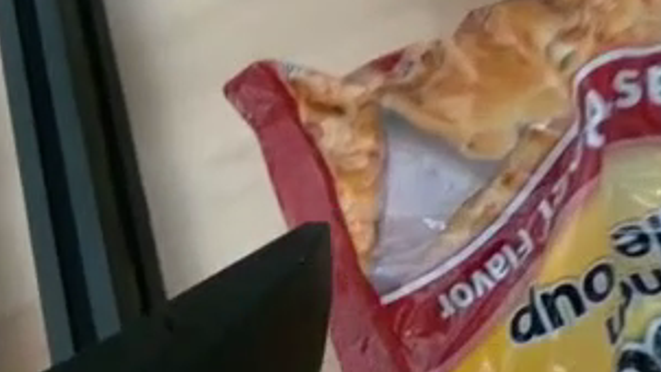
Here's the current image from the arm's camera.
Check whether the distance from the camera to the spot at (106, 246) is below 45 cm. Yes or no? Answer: yes
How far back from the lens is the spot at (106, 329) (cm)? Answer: 17.8 cm
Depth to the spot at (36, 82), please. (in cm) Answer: 20.2 cm
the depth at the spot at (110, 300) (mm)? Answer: 178 mm
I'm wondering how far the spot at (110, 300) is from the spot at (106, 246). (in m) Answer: 0.013 m
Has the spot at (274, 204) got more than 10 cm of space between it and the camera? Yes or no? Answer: yes
